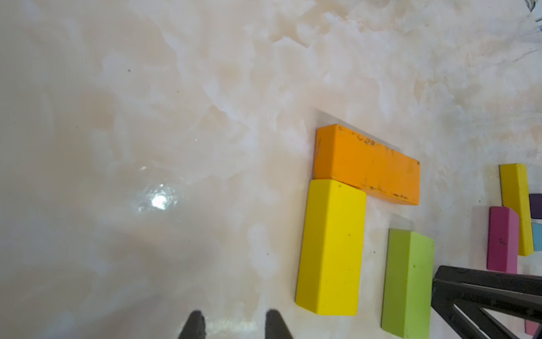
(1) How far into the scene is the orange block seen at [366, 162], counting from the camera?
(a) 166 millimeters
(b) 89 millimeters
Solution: (a) 166 millimeters
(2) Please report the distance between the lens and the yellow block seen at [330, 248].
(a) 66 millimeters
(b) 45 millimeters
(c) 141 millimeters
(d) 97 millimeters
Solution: (c) 141 millimeters
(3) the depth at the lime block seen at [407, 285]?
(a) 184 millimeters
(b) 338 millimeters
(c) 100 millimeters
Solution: (a) 184 millimeters
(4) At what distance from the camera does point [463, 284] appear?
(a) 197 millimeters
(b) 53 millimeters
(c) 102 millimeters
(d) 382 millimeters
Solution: (a) 197 millimeters
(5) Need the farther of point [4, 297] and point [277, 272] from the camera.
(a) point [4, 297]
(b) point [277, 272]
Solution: (b) point [277, 272]
